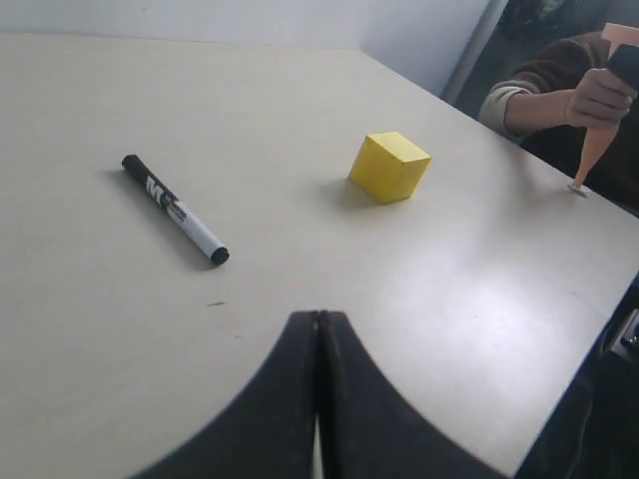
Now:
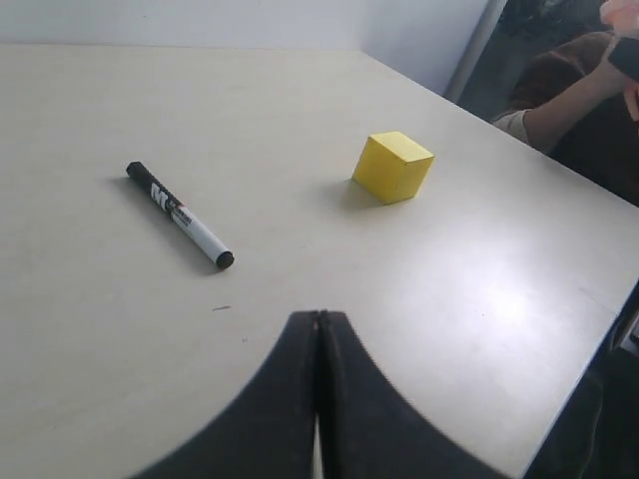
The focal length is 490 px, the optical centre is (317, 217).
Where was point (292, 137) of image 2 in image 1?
[289, 134]
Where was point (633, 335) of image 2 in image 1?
[624, 339]
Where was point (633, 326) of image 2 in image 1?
[624, 331]
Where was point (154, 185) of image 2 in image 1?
[149, 178]
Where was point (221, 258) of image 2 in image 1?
[216, 255]
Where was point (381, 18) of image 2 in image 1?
[381, 18]
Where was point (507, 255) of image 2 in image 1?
[501, 258]
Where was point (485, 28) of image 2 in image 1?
[484, 30]
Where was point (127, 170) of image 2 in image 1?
[122, 163]
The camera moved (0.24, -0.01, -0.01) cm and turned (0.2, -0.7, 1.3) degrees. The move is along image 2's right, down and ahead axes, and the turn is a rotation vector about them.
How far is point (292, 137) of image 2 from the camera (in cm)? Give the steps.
In image 1: (289, 134)
Lens distortion: small
Without the rotation = (289, 134) rotated by (-0.2, 0.7, -1.3) degrees = (293, 136)
Parallax in x = 293 - 292 = 1 px, too small to triangulate
Depth by eye: about 64.1 cm
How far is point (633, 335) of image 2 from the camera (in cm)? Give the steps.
In image 1: (624, 339)
Lens distortion: small
Without the rotation = (624, 339) rotated by (-0.2, 0.7, -1.3) degrees = (635, 335)
Parallax in x = 635 - 633 = 2 px, too small to triangulate
Depth by eye: about 45.5 cm
